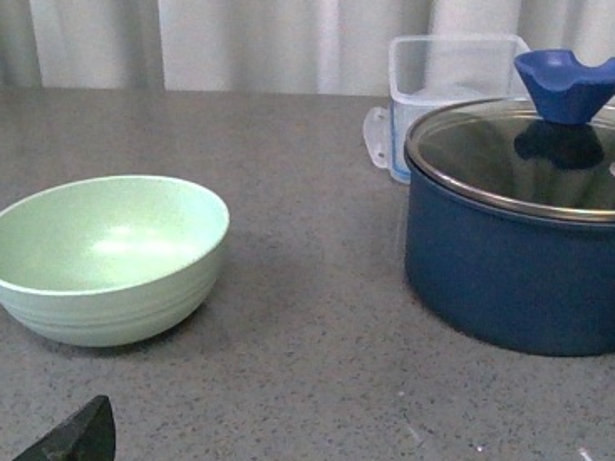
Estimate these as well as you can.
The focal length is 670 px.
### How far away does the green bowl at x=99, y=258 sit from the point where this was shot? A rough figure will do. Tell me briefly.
Roughly 42 cm.

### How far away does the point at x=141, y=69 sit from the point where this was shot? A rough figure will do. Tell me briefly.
Roughly 82 cm.

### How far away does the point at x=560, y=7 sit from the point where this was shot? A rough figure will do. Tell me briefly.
Roughly 73 cm.

